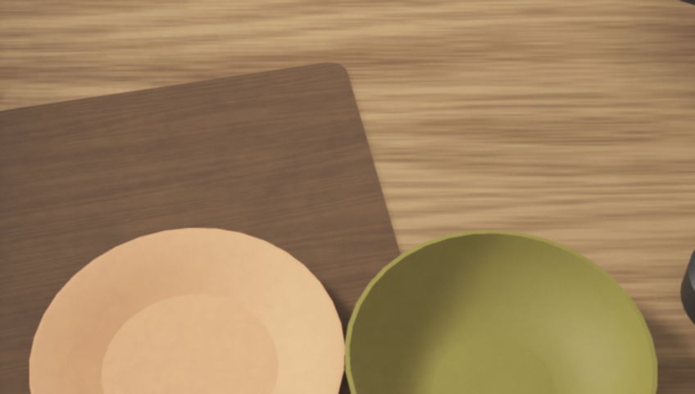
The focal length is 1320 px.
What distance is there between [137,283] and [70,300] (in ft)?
0.15

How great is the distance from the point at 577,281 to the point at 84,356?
1.073 feet

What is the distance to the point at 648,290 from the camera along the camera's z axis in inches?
35.72

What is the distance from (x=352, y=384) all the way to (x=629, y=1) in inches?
17.97

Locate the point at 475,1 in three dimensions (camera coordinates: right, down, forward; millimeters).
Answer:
(106, -161, 1086)

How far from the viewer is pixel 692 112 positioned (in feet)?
3.31

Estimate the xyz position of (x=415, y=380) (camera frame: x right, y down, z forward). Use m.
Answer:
(0.044, 0.119, 0.855)

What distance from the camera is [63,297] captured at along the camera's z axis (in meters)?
0.87

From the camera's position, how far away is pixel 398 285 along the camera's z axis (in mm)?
867

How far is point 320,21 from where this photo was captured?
42.13 inches

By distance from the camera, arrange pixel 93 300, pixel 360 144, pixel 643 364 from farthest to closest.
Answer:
1. pixel 360 144
2. pixel 93 300
3. pixel 643 364

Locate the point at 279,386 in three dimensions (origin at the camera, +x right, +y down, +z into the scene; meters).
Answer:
(-0.044, 0.122, 0.851)

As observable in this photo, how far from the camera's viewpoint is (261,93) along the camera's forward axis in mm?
1018

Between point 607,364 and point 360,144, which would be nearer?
point 607,364

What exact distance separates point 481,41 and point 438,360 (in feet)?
1.00

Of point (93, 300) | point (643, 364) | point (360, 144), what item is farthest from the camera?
point (360, 144)

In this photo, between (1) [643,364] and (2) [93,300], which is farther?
(2) [93,300]

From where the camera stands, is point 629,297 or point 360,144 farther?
point 360,144

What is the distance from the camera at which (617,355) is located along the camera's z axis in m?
0.84

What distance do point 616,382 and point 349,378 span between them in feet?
0.57

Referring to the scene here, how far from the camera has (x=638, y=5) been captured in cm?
108.4

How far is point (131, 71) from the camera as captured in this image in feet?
3.40

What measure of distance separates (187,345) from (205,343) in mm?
12
